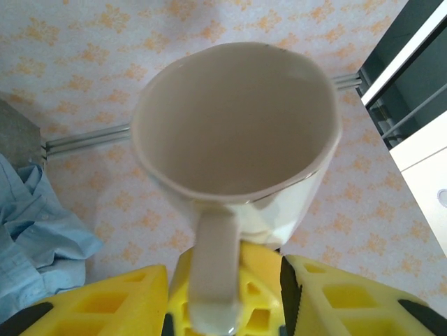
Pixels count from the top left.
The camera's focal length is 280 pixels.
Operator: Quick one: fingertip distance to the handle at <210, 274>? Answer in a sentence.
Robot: It's 1.0 cm.
